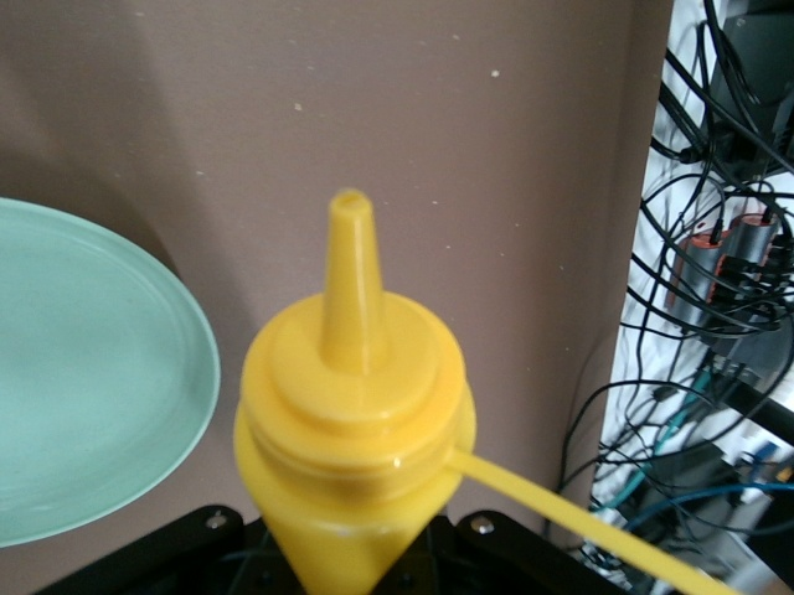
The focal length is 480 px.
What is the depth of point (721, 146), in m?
0.39
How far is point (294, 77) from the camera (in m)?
0.24
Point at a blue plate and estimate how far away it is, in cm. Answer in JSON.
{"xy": [112, 368], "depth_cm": 26.6}
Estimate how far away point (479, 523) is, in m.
0.11
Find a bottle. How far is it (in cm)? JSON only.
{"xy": [356, 408], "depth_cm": 8.5}
